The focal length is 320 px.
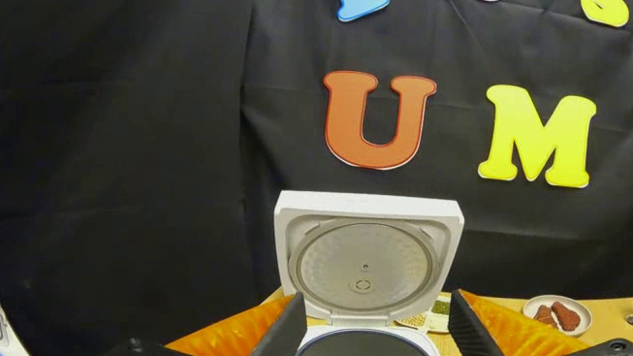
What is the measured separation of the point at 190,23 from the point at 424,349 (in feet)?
3.049

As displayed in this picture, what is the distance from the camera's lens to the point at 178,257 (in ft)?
2.598

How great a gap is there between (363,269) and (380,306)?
0.094 m

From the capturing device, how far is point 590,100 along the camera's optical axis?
55.8 centimetres

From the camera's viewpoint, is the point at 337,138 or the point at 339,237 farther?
the point at 337,138

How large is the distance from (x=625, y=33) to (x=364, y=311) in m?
1.043

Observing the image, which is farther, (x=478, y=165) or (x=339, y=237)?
(x=478, y=165)

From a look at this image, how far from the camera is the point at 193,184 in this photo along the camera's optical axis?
0.804 metres

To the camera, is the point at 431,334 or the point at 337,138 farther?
the point at 337,138

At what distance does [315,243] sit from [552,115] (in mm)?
715

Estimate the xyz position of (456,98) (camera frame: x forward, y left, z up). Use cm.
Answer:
(72.2, -35.7, 23.7)

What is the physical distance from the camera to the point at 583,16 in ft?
1.632

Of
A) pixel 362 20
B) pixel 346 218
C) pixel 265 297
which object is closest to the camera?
pixel 346 218

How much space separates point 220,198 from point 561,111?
993 millimetres

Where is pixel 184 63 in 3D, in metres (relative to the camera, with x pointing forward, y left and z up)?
(0.705, 0.360, 0.320)

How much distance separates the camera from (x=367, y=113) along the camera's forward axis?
0.811m

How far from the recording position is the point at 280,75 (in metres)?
0.859

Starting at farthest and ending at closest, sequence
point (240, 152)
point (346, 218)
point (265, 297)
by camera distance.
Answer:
1. point (265, 297)
2. point (240, 152)
3. point (346, 218)

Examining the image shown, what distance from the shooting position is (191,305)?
82.7cm

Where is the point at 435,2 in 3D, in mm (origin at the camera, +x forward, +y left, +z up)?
(678, -300, 553)

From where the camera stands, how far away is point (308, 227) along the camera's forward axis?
35.9 centimetres

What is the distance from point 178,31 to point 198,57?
102 millimetres

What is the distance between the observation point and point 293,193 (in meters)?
0.372
